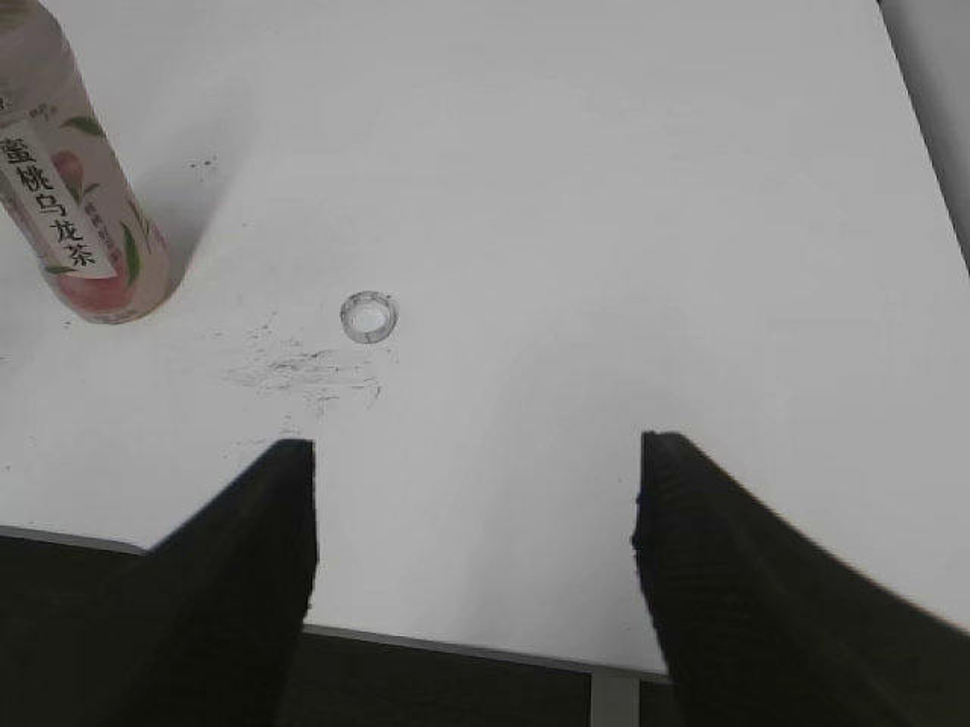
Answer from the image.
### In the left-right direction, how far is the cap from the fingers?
2.4 inches to the left

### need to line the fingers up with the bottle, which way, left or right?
left

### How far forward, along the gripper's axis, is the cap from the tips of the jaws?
~12.0 inches

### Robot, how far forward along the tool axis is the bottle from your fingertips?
~10.4 inches

